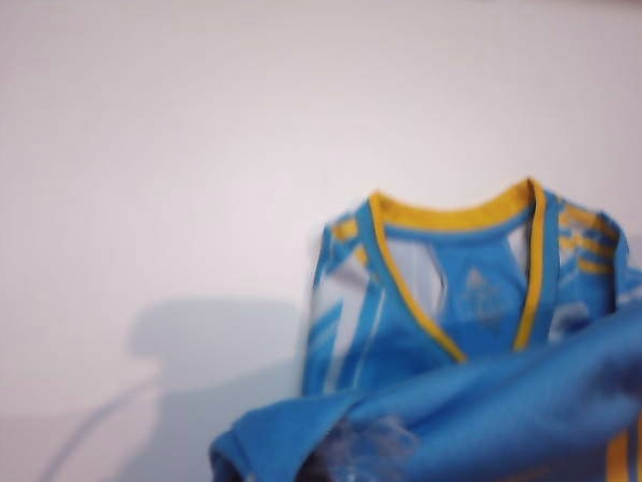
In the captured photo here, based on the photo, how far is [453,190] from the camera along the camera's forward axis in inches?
14.24

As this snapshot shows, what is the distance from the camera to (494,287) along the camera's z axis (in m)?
0.332

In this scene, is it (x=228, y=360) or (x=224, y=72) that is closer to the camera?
(x=228, y=360)

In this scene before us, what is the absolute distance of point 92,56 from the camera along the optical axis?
0.311 meters

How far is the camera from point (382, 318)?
292 millimetres

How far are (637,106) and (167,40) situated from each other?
0.451 metres

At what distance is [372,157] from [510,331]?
15.2cm

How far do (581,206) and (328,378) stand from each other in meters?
0.255

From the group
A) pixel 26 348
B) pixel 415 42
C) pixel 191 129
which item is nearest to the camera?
pixel 26 348

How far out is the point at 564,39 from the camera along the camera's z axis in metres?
0.499

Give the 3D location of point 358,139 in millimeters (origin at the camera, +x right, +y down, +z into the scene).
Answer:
(27, -73, 354)

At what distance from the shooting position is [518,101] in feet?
1.421

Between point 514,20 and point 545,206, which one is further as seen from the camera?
point 514,20

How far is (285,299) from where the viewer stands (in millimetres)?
283

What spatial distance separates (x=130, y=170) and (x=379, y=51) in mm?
224

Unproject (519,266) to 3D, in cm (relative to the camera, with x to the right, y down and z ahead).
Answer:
(14.1, 1.9, 34.7)

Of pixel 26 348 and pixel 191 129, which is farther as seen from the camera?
pixel 191 129

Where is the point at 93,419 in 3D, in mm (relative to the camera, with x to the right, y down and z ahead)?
(-104, 82, 229)

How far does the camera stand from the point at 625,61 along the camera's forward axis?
52.2cm

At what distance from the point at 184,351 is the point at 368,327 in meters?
0.103

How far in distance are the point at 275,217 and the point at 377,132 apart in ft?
0.368

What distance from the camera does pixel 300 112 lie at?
34.7 centimetres

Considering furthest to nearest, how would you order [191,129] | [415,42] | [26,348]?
[415,42] → [191,129] → [26,348]
